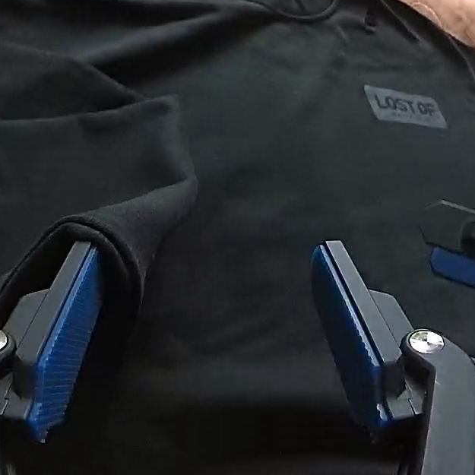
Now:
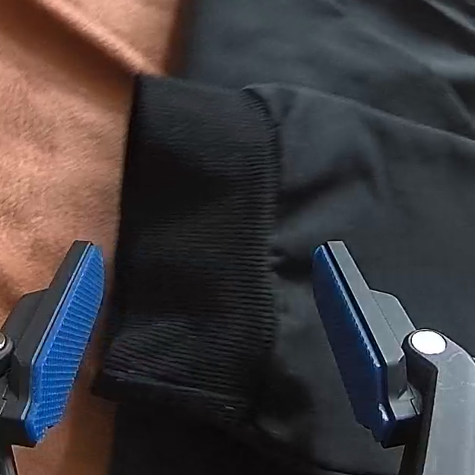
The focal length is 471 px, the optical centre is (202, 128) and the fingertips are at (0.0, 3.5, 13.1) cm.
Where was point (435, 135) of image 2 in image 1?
[60, 122]
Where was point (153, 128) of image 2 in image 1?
out of view
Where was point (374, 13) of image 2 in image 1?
[34, 26]
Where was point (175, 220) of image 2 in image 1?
out of view
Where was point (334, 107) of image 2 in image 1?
out of view
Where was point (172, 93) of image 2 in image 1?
out of view
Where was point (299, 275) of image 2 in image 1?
out of view
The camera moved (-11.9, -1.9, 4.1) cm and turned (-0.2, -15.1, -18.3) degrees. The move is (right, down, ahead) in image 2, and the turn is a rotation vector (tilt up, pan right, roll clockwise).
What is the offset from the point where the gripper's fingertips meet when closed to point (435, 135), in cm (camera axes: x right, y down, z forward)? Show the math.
Same point in image 1: (60, 122)
Lens distortion: too large to triangulate
Estimated depth ≈ 22.6 cm
Right of the camera ≈ 12.2 cm
Down from the camera ≈ 0.4 cm
From the fingertips = (right, down, depth) - fingertips = (12.2, 0.4, 22.6) - (0.0, 3.5, 13.1) = (12.2, -3.1, 9.5) cm
Between the fingers? no
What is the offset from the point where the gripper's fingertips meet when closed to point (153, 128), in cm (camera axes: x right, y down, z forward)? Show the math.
Same point in image 1: out of view, so can't triangulate
Estimated depth ≈ 15.2 cm
Right of the camera = (x - centre x) · depth / focal length = (153 - 202) · 15.2 / 471 = -1.6 cm
Down from the camera = (y - centre y) · depth / focal length = (128 - 128) · 15.2 / 471 = 0.0 cm
From the fingertips = (right, down, depth) - fingertips = (-1.6, 0.0, 15.2) - (0.0, 3.5, 13.1) = (-1.6, -3.5, 2.1) cm
Between the fingers? no
